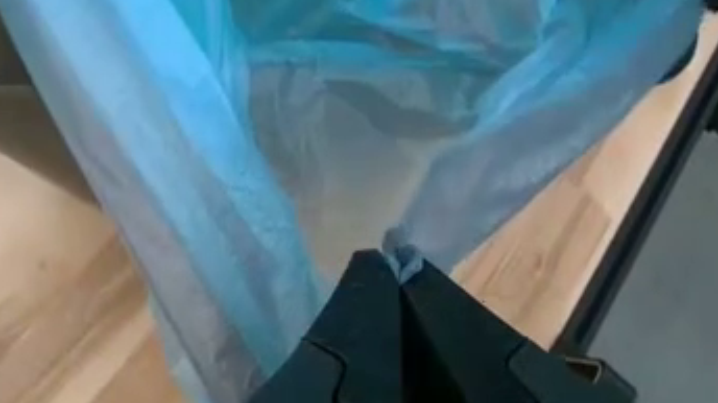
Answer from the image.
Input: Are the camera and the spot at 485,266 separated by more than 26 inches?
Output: No
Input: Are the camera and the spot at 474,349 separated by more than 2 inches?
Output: Yes
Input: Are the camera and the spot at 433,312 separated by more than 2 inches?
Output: Yes
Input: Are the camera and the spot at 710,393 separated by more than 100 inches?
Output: No
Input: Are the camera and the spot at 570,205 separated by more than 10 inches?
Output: Yes
